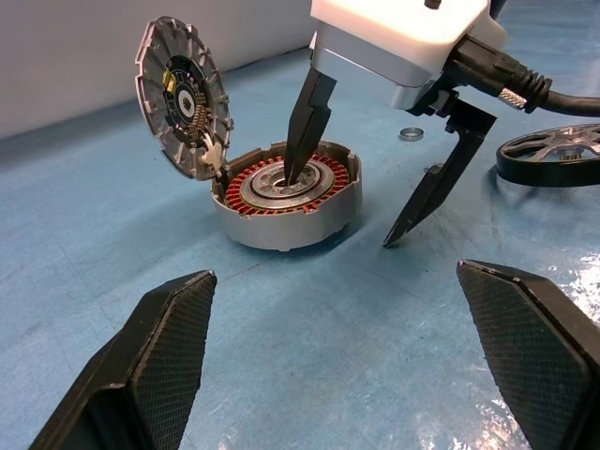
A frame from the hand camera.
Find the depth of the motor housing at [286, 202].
0.221 meters
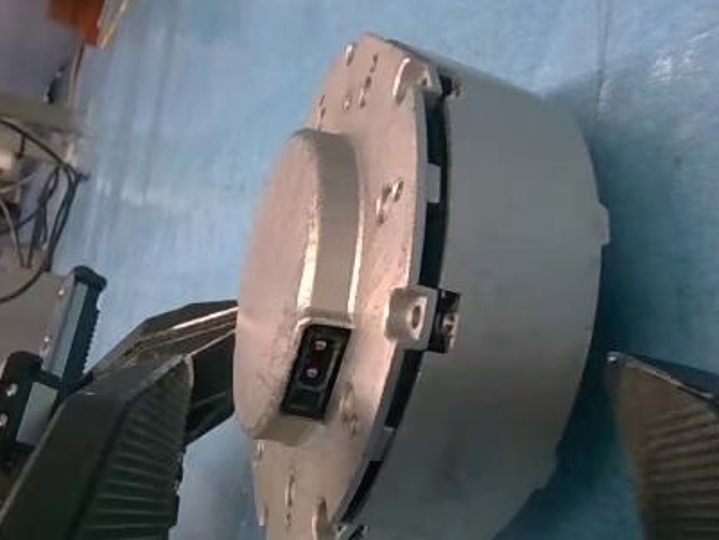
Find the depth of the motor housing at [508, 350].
0.092 meters
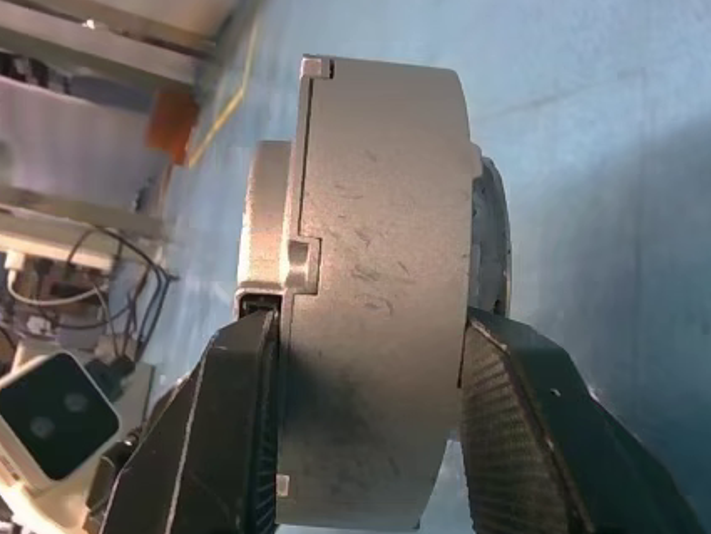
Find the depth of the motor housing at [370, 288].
0.090 meters
